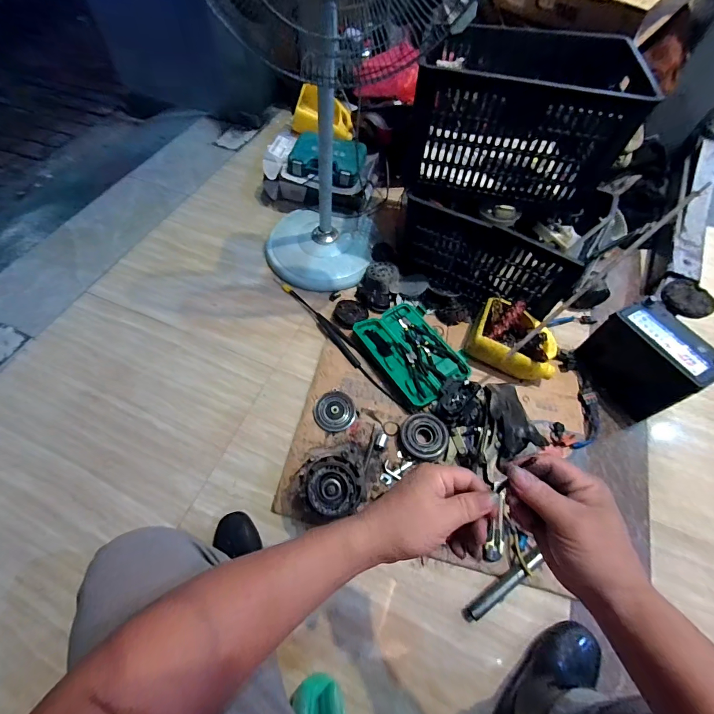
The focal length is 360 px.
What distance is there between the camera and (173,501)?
2.658 ft

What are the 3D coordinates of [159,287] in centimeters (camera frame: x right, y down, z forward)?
(-63.8, -22.8, 114.6)

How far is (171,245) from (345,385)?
2.711 ft

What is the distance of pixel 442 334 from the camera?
1085mm

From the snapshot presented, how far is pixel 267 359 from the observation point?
1017 millimetres

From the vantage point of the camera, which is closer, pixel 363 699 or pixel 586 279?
pixel 363 699

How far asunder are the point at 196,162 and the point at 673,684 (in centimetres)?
183.7

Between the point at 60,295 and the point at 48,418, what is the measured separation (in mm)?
411

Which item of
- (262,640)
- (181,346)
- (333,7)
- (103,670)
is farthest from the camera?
(181,346)

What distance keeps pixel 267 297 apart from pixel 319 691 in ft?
3.046

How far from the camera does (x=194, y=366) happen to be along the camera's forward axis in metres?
1.004

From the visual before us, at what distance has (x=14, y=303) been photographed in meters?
1.055

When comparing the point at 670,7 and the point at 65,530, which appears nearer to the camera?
the point at 65,530

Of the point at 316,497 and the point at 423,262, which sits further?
the point at 423,262

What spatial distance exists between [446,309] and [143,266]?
1004 mm

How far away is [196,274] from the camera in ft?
3.874

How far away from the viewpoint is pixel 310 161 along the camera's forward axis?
4.005ft

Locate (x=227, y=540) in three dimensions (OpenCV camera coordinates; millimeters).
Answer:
(-259, 364, 732)

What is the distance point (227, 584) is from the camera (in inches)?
11.01

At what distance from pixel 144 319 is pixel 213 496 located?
0.580 meters

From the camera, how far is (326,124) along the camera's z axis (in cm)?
87.7

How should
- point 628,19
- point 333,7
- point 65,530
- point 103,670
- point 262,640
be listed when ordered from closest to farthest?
point 103,670
point 262,640
point 333,7
point 65,530
point 628,19

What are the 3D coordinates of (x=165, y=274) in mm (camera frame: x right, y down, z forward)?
(-638, -279, 1179)
